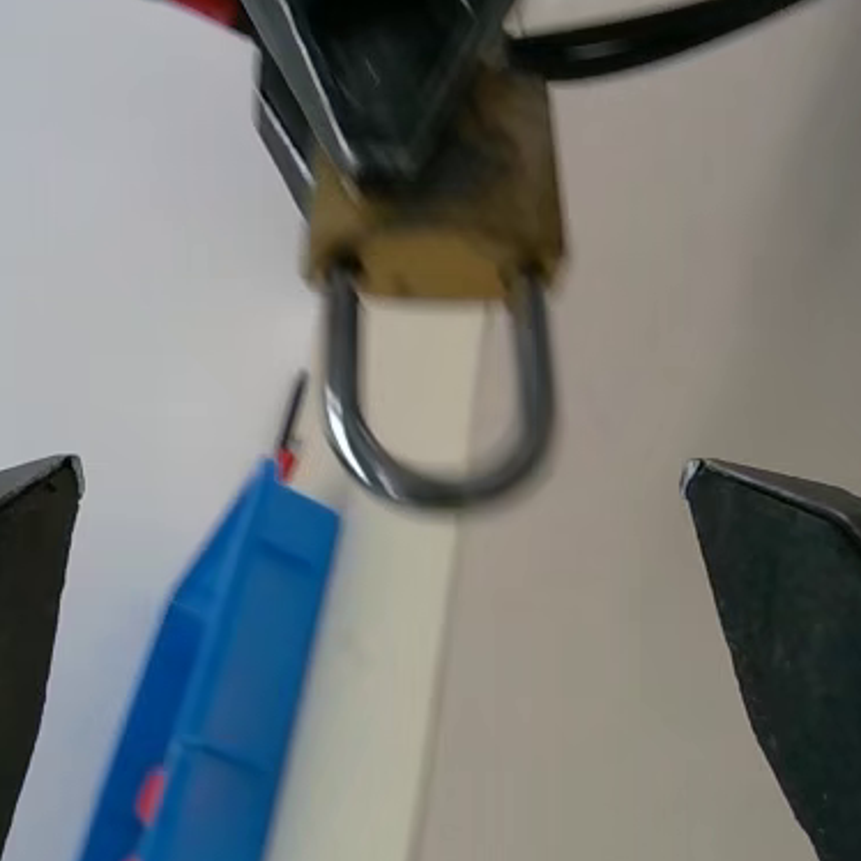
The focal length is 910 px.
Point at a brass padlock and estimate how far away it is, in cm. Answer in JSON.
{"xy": [473, 233], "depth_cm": 8.6}
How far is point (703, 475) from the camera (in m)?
0.103
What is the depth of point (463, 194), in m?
0.087
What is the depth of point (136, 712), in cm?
61.6
